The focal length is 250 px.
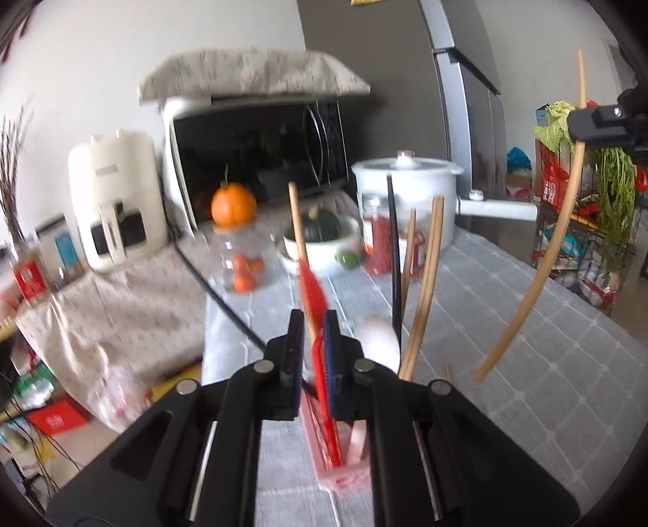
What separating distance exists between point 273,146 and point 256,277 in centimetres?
30.1

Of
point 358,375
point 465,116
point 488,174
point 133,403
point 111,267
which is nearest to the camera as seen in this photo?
point 358,375

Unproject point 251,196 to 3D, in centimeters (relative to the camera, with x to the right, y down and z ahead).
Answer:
(-10.7, -10.3, 41.9)

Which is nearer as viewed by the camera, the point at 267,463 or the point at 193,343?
the point at 267,463

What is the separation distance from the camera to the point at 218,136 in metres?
0.447

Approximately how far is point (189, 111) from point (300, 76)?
0.916ft

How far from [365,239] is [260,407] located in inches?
15.35

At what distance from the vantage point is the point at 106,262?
1.310 feet

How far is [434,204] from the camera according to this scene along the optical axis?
14.0 cm

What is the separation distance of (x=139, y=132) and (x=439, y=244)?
59.2 cm

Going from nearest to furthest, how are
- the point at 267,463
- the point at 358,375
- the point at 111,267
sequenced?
the point at 358,375 → the point at 267,463 → the point at 111,267

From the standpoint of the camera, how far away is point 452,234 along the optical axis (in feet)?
1.578

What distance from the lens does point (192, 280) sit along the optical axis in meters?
0.529

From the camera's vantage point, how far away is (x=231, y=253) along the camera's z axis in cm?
42.8

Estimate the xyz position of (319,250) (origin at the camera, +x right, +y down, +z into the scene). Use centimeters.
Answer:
(1.1, -0.8, 42.4)

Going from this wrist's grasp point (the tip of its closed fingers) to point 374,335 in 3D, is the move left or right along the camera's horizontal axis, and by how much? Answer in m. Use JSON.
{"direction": "right", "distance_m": 0.037}

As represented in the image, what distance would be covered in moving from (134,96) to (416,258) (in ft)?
2.904

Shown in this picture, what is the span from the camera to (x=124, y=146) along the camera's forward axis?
37.2 centimetres

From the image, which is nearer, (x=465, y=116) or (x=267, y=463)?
(x=267, y=463)

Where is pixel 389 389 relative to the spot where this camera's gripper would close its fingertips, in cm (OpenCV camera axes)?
(2.3, 0.5, -6.6)

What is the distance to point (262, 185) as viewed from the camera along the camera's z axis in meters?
0.552

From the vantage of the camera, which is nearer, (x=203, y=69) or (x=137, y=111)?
(x=203, y=69)

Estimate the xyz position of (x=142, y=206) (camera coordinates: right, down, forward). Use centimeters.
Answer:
(-36.7, -10.5, 43.9)

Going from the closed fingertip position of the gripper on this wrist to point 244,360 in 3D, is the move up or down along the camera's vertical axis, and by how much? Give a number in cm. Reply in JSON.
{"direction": "down", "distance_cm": 10.3}

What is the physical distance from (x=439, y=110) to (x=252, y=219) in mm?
587

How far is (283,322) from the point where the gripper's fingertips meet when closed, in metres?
0.244

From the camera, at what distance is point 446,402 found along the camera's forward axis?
2.22 inches
